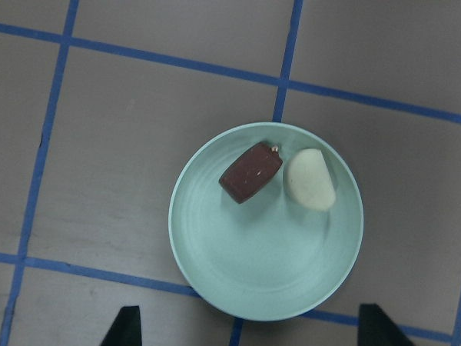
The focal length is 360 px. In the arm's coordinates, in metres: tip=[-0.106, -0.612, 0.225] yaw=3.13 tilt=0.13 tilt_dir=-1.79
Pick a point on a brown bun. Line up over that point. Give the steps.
Brown bun: pixel (251, 171)
Going straight down, the gripper lands at: (225, 243)
Gap right in the picture ~ 0.023 m
Gap up in the picture ~ 0.075 m
Picture right, in the arm's axes = (cos(yaw), sin(yaw)) = (cos(3.13), sin(3.13)) = (-1.000, 0.012)
Picture up, in the arm's axes = (-sin(yaw), cos(yaw)) = (-0.012, -1.000)
Move = gap right * picture right + gap up * picture up = 0.023 * (-1.000, 0.012) + 0.075 * (-0.012, -1.000) = (-0.024, -0.075) m
Target = tip + move = (-0.106, -0.612) + (-0.024, -0.075) = (-0.130, -0.687) m
Length of the move = sqrt((-0.024)**2 + (-0.075)**2) = 0.079 m
Lined up to begin with (within 0.02 m)? 0.079 >= 0.02, so no
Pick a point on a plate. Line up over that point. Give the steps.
Plate: pixel (271, 269)
Going straight down, the gripper lands at: (225, 243)
Gap right in the picture ~ 0.049 m
Gap up in the picture ~ -0.027 m
Picture right, in the arm's axes = (cos(yaw), sin(yaw)) = (cos(3.13), sin(3.13)) = (-1.000, 0.012)
Picture up, in the arm's axes = (-sin(yaw), cos(yaw)) = (-0.012, -1.000)
Move = gap right * picture right + gap up * picture up = 0.049 * (-1.000, 0.012) + (-0.027) * (-0.012, -1.000) = (-0.049, 0.028) m
Target = tip + move = (-0.106, -0.612) + (-0.049, 0.028) = (-0.155, -0.584) m
Length of the move = sqrt((-0.049)**2 + 0.028**2) = 0.056 m
Lined up to begin with (within 0.02 m)? 0.056 >= 0.02, so no
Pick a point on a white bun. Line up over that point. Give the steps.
White bun: pixel (312, 179)
Going straight down, the gripper lands at: (225, 243)
Gap right in the picture ~ 0.083 m
Gap up in the picture ~ 0.068 m
Picture right, in the arm's axes = (cos(yaw), sin(yaw)) = (cos(3.13), sin(3.13)) = (-1.000, 0.012)
Picture up, in the arm's axes = (-sin(yaw), cos(yaw)) = (-0.012, -1.000)
Move = gap right * picture right + gap up * picture up = 0.083 * (-1.000, 0.012) + 0.068 * (-0.012, -1.000) = (-0.084, -0.067) m
Target = tip + move = (-0.106, -0.612) + (-0.084, -0.067) = (-0.190, -0.679) m
Length of the move = sqrt((-0.084)**2 + (-0.067)**2) = 0.107 m
Lined up to begin with (within 0.02 m)? 0.107 >= 0.02, so no
